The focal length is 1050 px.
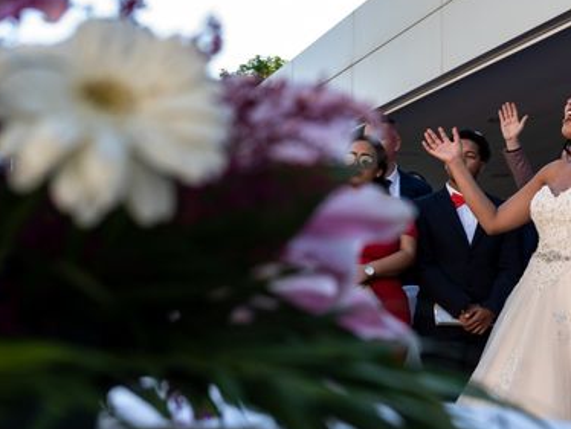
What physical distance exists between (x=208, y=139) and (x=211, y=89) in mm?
59

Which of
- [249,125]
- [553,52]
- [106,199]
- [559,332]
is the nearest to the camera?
[106,199]

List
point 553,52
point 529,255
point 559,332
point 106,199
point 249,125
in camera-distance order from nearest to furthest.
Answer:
1. point 106,199
2. point 249,125
3. point 559,332
4. point 529,255
5. point 553,52

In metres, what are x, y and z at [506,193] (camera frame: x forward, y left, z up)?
(21.61, -4.49, 0.44)

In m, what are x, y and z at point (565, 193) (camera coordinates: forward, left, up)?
(5.35, -1.41, 0.11)

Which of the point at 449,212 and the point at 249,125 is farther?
the point at 449,212

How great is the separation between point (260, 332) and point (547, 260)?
16.5 feet

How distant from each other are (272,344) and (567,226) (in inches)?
193

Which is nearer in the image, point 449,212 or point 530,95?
point 449,212

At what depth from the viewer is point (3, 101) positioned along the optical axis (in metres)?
0.60

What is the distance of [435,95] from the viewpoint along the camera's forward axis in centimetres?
1499

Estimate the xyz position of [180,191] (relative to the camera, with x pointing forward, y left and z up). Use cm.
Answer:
(66, 7, 1)

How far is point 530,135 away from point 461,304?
1096 centimetres

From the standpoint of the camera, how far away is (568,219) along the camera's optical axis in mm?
5333

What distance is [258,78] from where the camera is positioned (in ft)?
2.65

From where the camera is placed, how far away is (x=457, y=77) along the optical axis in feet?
45.5

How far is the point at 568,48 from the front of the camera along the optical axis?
1186 cm

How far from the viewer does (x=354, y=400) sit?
70cm

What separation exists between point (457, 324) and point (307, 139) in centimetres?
546

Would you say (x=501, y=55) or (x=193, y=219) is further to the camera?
(x=501, y=55)

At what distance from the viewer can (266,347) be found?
27.4 inches

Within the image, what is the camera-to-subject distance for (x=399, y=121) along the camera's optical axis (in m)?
16.8

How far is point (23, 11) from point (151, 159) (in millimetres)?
277
